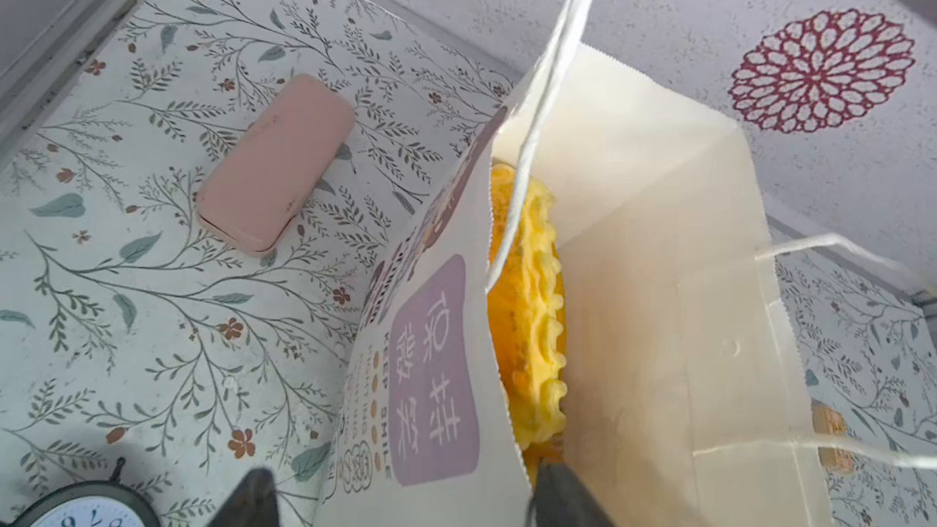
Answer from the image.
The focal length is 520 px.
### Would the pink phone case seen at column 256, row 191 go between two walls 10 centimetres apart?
yep

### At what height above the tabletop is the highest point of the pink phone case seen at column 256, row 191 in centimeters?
around 3.2 centimetres

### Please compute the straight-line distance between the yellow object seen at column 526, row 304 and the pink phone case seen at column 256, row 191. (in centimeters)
around 23.2 centimetres

